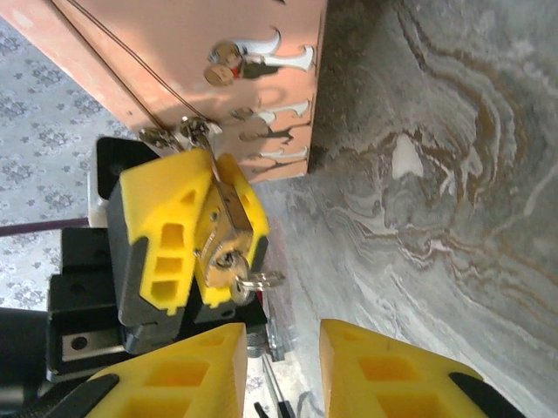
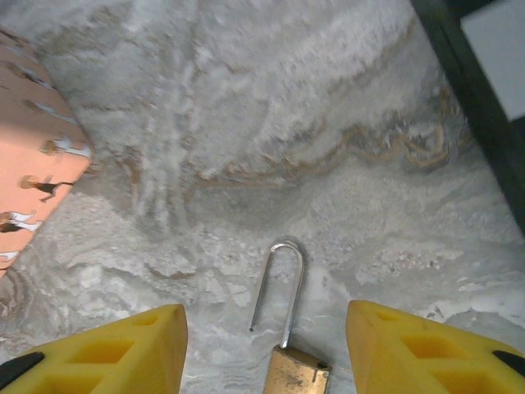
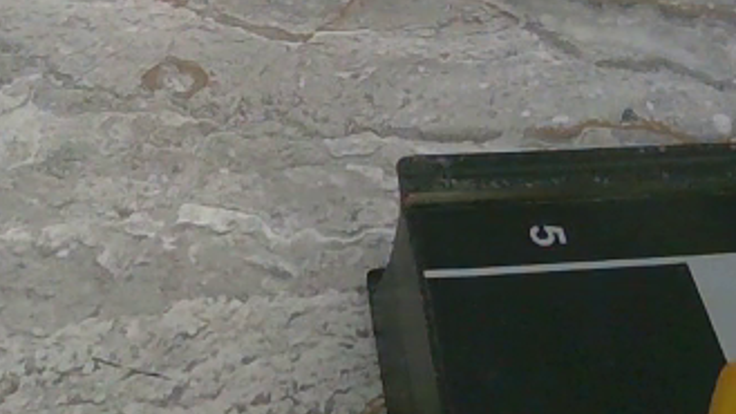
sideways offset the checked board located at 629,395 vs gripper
It comes to 4.7 cm right.
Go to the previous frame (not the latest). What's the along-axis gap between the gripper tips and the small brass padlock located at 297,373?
Around 3.2 cm forward.
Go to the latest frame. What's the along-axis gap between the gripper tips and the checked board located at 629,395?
About 1.8 cm.
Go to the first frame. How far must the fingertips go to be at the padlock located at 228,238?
Roughly 3.6 cm.
